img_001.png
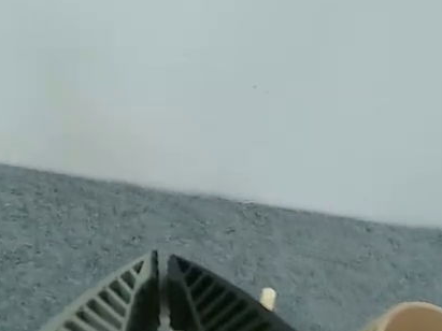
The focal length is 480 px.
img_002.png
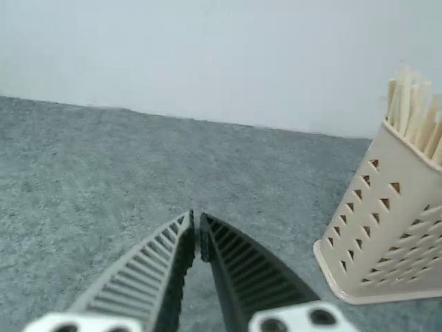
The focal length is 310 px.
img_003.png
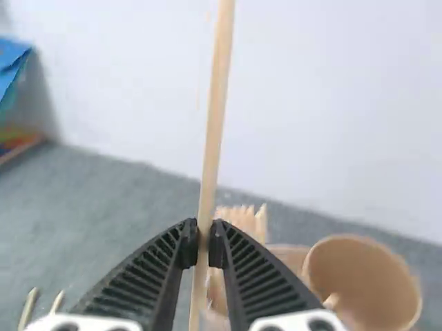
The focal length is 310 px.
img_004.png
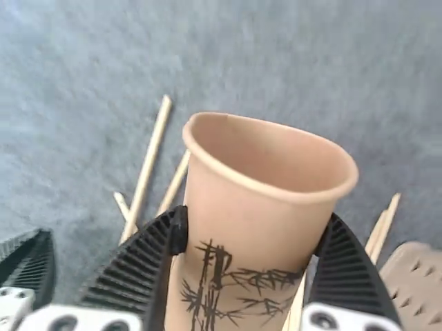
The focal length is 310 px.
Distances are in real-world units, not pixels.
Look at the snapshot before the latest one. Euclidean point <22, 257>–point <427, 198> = 56.4cm
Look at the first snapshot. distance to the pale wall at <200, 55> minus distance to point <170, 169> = -8.2cm
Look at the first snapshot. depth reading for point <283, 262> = 44.7cm
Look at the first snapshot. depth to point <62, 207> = 37.2cm
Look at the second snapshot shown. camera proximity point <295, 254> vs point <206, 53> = point <295, 254>
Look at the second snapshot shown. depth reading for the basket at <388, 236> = 23.9cm
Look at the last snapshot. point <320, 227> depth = 10.6cm
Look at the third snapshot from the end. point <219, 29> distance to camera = 42.0cm
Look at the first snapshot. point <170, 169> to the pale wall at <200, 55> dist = 12.1cm
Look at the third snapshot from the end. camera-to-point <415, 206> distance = 21.7cm
